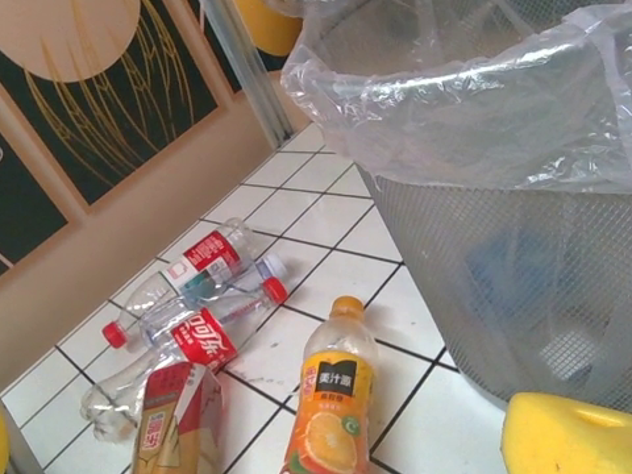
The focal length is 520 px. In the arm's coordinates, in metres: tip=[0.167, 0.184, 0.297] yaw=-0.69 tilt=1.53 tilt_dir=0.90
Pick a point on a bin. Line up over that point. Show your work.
Bin: at (532, 253)
Where the gripper would land: below the picture
Offset right in the picture ≈ 0.101 m
Offset up in the picture ≈ 0.154 m
Picture right, in the arm's axes = (cos(yaw), sin(yaw)) = (cos(-0.69), sin(-0.69)) = (0.771, -0.637)
Picture up, in the arm's axes = (-sin(yaw), cos(yaw)) = (0.637, 0.771)
Move = offset right · picture right + offset up · picture up = 0.101 · (0.771, -0.637) + 0.154 · (0.637, 0.771) = (0.176, 0.054) m
Goal = tip + move = (0.167, 0.184) + (0.176, 0.054) = (0.343, 0.238) m
Distance to move = √(0.176² + 0.054²) = 0.184 m
Lined up already (within 0.02 m)? 0.184 ≥ 0.02, so no
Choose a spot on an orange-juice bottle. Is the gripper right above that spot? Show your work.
Orange-juice bottle: at (328, 437)
Where the gripper would land: below the picture
Offset right in the picture ≈ -0.047 m
Offset up in the picture ≈ 0.179 m
Picture right, in the arm's axes = (cos(yaw), sin(yaw)) = (cos(-0.69), sin(-0.69)) = (0.771, -0.637)
Picture up, in the arm's axes = (-sin(yaw), cos(yaw)) = (0.637, 0.771)
Move = offset right · picture right + offset up · picture up = -0.047 · (0.771, -0.637) + 0.179 · (0.637, 0.771) = (0.078, 0.168) m
Goal = tip + move = (0.167, 0.184) + (0.078, 0.168) = (0.245, 0.352) m
Distance to move = √(0.078² + 0.168²) = 0.185 m
Lined up (within 0.02 m)? 0.185 ≥ 0.02, so no
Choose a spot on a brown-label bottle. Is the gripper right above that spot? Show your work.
Brown-label bottle: at (170, 450)
Where the gripper would land: below the picture
Offset right in the picture ≈ -0.173 m
Offset up in the picture ≈ 0.208 m
Picture right, in the arm's axes = (cos(yaw), sin(yaw)) = (cos(-0.69), sin(-0.69)) = (0.771, -0.637)
Picture up, in the arm's axes = (-sin(yaw), cos(yaw)) = (0.637, 0.771)
Move = offset right · picture right + offset up · picture up = -0.173 · (0.771, -0.637) + 0.208 · (0.637, 0.771) = (-0.001, 0.271) m
Goal = tip + move = (0.167, 0.184) + (-0.001, 0.271) = (0.166, 0.455) m
Distance to move = √((-0.001)² + 0.271²) = 0.271 m
Lined up (within 0.02 m)? 0.271 ≥ 0.02, so no
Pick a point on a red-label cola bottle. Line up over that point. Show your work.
Red-label cola bottle: at (196, 339)
Where the gripper would land: below the picture
Offset right in the picture ≈ -0.163 m
Offset up in the picture ≈ 0.340 m
Picture right, in the arm's axes = (cos(yaw), sin(yaw)) = (cos(-0.69), sin(-0.69)) = (0.771, -0.637)
Picture up, in the arm's axes = (-sin(yaw), cos(yaw)) = (0.637, 0.771)
Move = offset right · picture right + offset up · picture up = -0.163 · (0.771, -0.637) + 0.340 · (0.637, 0.771) = (0.091, 0.366) m
Goal = tip + move = (0.167, 0.184) + (0.091, 0.366) = (0.258, 0.550) m
Distance to move = √(0.091² + 0.366²) = 0.377 m
Lined up already (within 0.02 m)? 0.377 ≥ 0.02, so no
